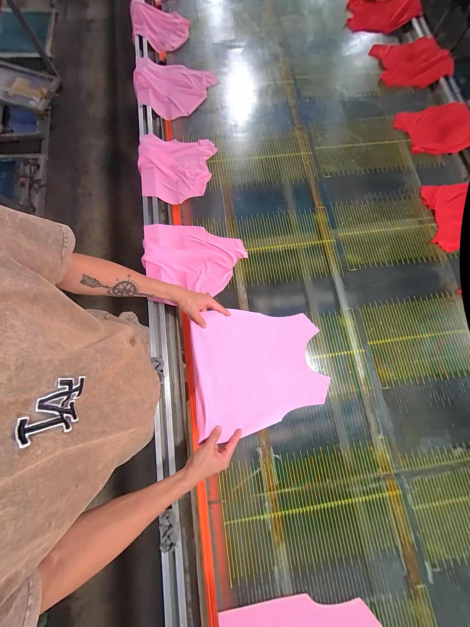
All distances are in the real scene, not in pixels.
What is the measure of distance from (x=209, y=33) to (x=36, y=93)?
158.0cm

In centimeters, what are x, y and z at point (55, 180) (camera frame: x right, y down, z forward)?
(-150.2, -110.8, 181.2)

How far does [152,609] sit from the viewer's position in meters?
1.110

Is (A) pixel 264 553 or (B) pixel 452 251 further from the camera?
(B) pixel 452 251

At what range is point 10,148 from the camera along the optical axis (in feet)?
5.458

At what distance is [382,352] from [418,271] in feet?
1.109

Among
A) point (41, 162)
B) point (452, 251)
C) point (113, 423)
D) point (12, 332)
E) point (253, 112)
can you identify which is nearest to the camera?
point (12, 332)

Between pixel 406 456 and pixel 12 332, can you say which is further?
pixel 406 456

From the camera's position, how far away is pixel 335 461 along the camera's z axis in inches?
24.49

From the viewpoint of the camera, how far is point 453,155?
92.9cm

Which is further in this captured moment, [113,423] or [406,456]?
[406,456]

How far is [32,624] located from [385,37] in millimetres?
2255

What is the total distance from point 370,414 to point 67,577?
0.743 m

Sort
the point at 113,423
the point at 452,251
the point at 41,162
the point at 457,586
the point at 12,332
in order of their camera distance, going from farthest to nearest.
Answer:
the point at 41,162
the point at 452,251
the point at 457,586
the point at 113,423
the point at 12,332

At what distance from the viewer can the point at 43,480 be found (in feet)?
0.704

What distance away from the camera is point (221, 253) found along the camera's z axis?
76.5cm

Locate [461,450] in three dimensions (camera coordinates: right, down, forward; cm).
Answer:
(66.5, 40.1, 63.6)

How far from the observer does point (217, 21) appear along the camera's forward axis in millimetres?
1194

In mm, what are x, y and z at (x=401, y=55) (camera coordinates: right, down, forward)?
(837, -1298, 1092)

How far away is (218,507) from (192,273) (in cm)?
69.4

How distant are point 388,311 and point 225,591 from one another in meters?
0.911

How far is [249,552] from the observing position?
568mm

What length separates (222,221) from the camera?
0.809m
